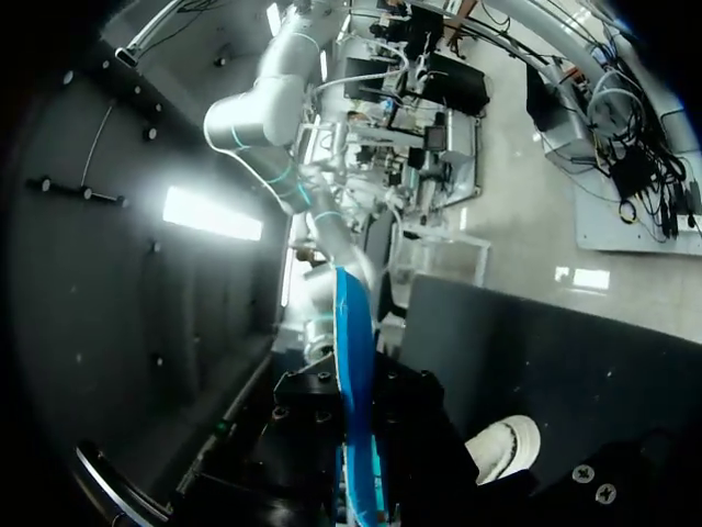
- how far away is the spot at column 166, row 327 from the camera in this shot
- around 2.13m
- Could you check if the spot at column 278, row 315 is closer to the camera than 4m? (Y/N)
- N
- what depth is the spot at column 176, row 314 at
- around 2.33m
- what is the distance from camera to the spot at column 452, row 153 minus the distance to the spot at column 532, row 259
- around 0.57m
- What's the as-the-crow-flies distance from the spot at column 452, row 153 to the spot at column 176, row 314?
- around 3.57m
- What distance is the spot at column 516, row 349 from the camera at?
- around 0.25m
